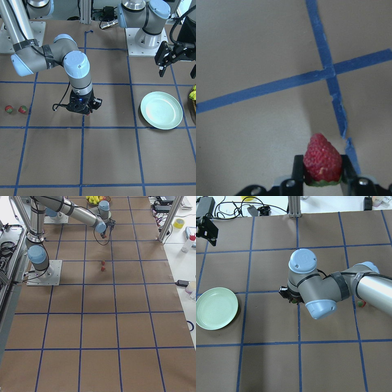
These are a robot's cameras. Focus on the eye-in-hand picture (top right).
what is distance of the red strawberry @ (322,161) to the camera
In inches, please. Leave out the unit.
5.3
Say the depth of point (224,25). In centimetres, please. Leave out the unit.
17.8
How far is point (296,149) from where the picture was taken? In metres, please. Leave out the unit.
0.185
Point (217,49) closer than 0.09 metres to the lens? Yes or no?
no
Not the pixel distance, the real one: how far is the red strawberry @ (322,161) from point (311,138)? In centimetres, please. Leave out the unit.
2.9
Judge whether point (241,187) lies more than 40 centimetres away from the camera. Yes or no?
no
